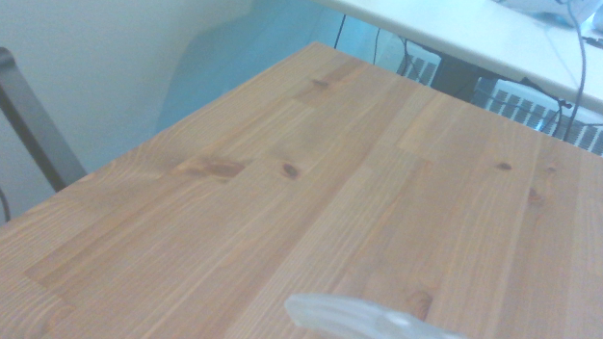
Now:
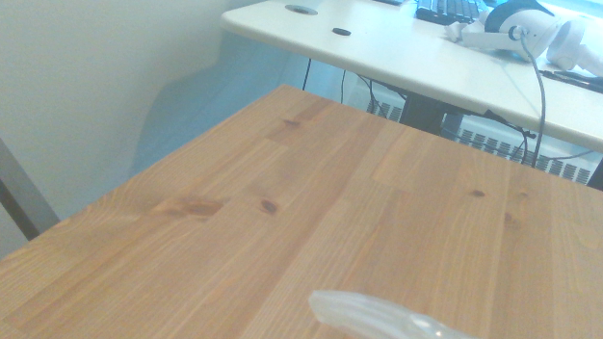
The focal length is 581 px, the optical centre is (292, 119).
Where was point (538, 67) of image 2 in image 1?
[582, 33]
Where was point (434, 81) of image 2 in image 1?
[472, 43]
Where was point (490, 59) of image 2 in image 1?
[533, 22]
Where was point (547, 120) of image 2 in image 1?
[585, 92]
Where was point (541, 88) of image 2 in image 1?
[583, 56]
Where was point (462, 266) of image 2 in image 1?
[480, 242]
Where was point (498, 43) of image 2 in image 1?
[543, 6]
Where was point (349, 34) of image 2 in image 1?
out of view
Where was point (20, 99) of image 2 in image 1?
[54, 44]
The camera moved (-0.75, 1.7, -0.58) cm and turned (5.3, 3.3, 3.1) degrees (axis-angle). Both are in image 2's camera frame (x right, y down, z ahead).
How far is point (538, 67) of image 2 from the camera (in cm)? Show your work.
Match in image 1: (582, 33)
Lens distortion: small
Without the rotation = (582, 33) rotated by (-5.3, -3.3, -3.1) degrees = (535, 75)
Shift in y = 75 - 67 = 8 px, too small to triangulate
Depth: about 123.0 cm
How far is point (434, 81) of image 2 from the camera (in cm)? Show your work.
Match in image 1: (472, 43)
Lens distortion: small
Without the rotation = (472, 43) rotated by (-5.3, -3.3, -3.1) degrees = (432, 89)
Shift in y = 89 - 81 = 8 px, too small to triangulate
Depth: about 102.5 cm
